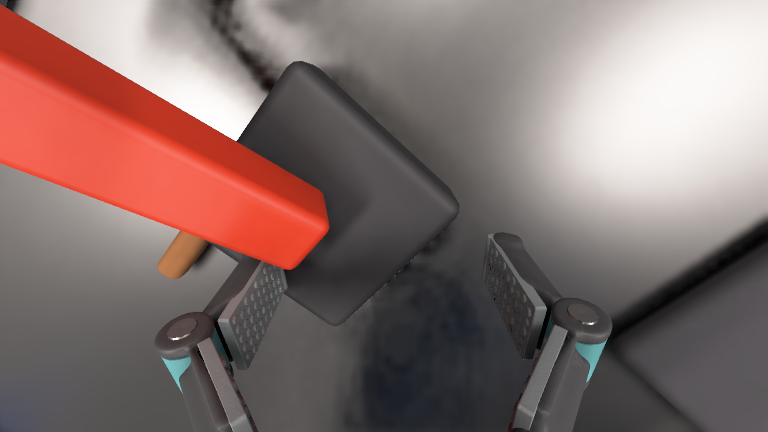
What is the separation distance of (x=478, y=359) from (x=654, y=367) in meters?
0.09

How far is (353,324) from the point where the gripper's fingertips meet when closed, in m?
0.07

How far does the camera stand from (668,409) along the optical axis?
0.21m

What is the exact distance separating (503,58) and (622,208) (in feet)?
0.32

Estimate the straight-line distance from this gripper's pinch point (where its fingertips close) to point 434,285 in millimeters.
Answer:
52

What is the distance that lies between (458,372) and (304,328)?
0.340 ft

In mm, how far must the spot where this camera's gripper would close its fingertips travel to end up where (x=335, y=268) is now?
22

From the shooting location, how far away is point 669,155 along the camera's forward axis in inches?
5.62

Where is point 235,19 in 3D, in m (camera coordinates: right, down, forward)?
(-0.062, -0.082, 0.127)

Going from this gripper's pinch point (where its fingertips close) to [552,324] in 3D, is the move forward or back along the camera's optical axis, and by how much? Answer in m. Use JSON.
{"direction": "back", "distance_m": 0.044}

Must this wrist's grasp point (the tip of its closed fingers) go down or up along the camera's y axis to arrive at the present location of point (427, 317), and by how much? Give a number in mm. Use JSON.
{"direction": "down", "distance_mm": 40}

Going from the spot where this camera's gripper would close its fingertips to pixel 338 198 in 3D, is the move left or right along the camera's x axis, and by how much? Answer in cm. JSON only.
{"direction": "left", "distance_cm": 1.8}

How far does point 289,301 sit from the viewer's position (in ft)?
0.59

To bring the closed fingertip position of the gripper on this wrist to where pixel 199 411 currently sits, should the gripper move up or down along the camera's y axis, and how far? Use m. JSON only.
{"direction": "down", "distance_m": 0.028}

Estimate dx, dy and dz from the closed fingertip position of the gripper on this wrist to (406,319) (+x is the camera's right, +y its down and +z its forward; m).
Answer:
(0.014, 0.041, 0.049)

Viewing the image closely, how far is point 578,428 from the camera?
0.22m

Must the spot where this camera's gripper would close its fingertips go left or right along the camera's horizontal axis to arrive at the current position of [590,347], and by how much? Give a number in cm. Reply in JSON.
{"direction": "right", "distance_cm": 5.7}

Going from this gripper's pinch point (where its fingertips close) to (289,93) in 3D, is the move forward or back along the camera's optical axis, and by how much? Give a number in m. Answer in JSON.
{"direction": "back", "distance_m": 0.024}

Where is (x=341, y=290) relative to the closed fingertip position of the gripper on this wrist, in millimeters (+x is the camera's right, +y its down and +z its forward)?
(-19, 14, 8)

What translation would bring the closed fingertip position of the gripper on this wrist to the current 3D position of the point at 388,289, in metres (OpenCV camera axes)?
(0.003, 0.021, 0.041)
